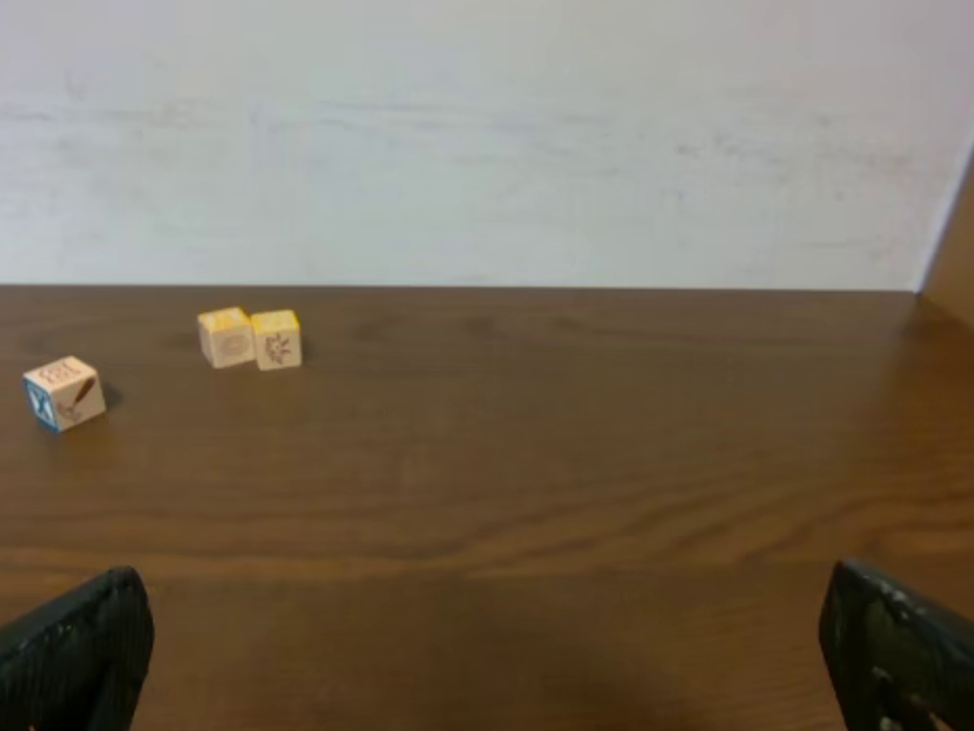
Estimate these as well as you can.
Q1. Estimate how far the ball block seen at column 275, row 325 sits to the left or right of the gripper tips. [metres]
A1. Left by 0.137 metres

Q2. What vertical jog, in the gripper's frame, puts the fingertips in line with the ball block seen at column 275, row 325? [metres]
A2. Down by 0.092 metres

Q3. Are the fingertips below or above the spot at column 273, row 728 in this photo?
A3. Above

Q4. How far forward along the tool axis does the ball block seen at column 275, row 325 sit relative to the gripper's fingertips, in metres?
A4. About 0.364 metres

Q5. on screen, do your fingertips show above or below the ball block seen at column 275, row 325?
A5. Below

